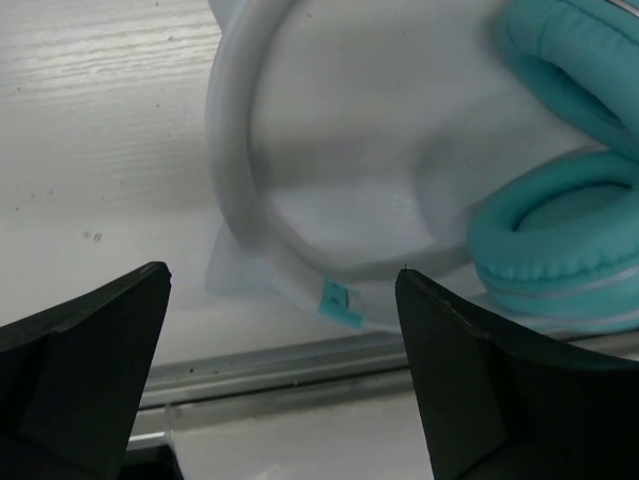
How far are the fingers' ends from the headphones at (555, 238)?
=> 10.3 centimetres
